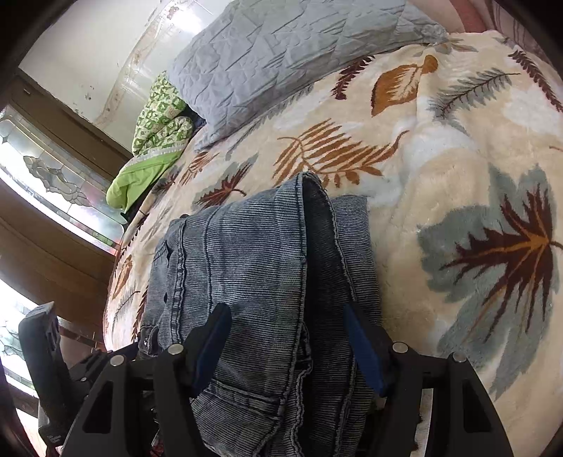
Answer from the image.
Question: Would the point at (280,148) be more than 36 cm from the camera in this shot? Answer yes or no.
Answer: no

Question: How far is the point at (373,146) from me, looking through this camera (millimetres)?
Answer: It's roughly 183 mm from the lens.

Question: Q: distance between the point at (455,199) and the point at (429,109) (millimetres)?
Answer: roughly 99 mm

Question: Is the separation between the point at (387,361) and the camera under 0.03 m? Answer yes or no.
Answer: no

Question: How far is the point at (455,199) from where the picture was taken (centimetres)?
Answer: Roughly 9.5 cm.

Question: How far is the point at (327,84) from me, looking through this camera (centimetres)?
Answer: That's 30.1 cm.

